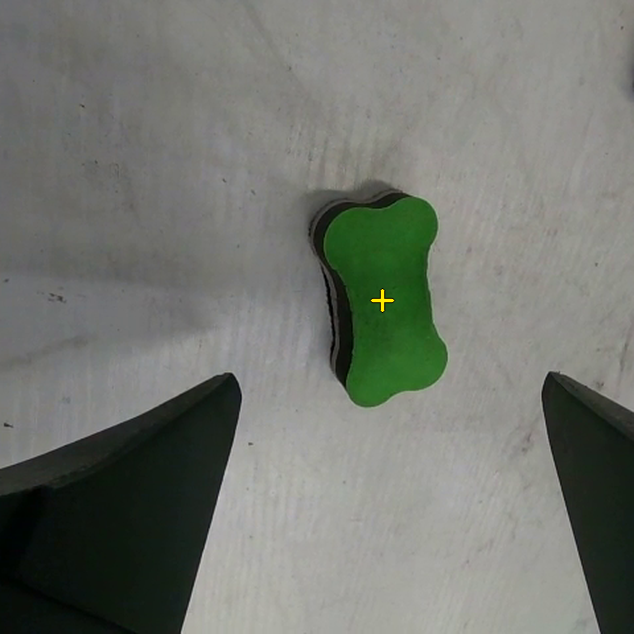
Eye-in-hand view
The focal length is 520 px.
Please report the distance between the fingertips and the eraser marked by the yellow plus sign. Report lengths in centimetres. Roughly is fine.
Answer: 3
